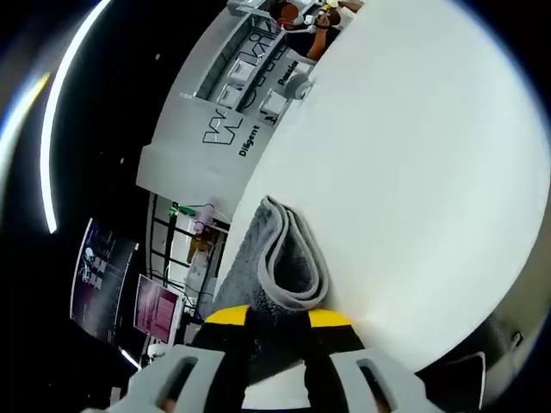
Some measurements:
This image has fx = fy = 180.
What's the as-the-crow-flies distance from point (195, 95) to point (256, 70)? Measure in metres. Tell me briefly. Straight line: 0.77 m.
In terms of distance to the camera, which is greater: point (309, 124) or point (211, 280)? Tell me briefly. Point (211, 280), by depth.
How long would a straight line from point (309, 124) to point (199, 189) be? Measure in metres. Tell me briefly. Roughly 2.71 m.
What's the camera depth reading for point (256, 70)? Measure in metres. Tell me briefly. The depth is 1.51 m.
